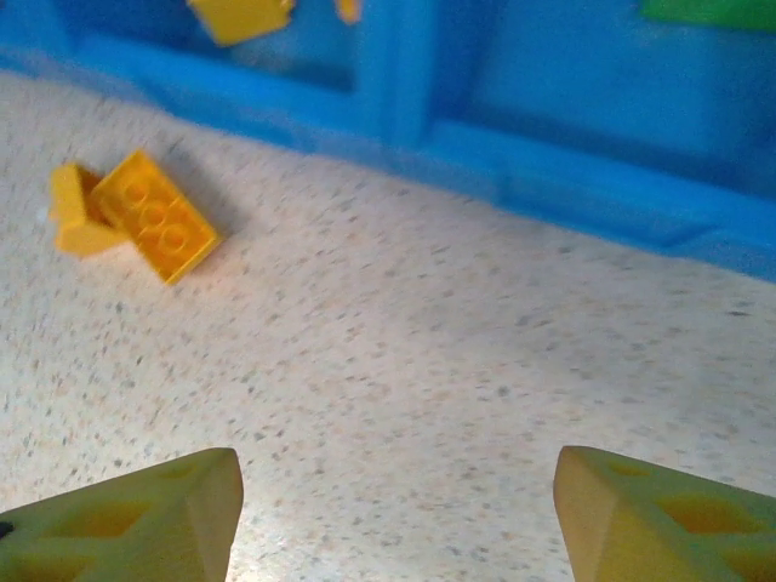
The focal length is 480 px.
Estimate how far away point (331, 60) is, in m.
0.239
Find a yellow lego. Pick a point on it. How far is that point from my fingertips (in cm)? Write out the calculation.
Where the fingertips would meet: at (396, 472), depth ≈ 9.3 cm
Yellow lego: at (138, 199), depth ≈ 22.3 cm
Ahead = object depth - fingertip depth = 22.3 - 9.3 = 13.0 cm
Right of the fingertips ≈ -12.0 cm
Down from the fingertips ≈ -8.0 cm
Distance = √(ahead² + right² + down²) = √(13.0² + (-12.0)² + (-8.0)²) = 19.4 cm
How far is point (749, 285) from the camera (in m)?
0.196
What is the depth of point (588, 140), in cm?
21.3
